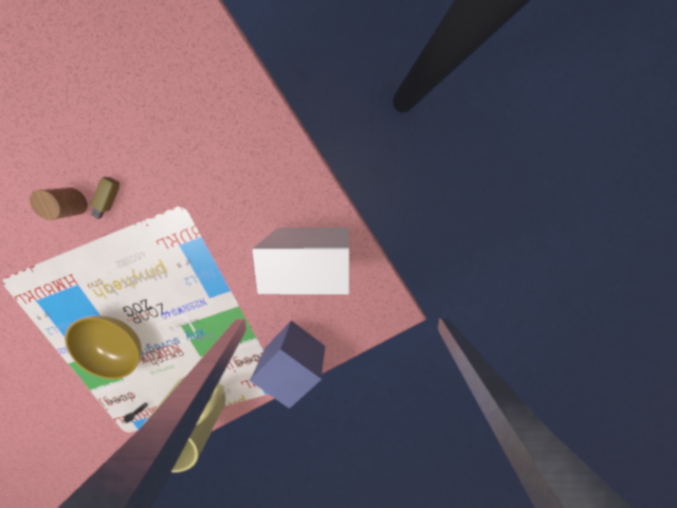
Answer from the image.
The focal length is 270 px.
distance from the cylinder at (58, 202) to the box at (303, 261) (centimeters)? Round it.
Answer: approximately 27 centimeters
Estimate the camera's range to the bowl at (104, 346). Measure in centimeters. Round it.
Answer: approximately 37 centimeters
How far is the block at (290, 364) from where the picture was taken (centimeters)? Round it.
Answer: approximately 30 centimeters
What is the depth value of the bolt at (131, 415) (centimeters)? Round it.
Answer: approximately 40 centimeters
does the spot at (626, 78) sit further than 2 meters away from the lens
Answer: nope
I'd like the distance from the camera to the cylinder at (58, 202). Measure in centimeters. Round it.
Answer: approximately 28 centimeters
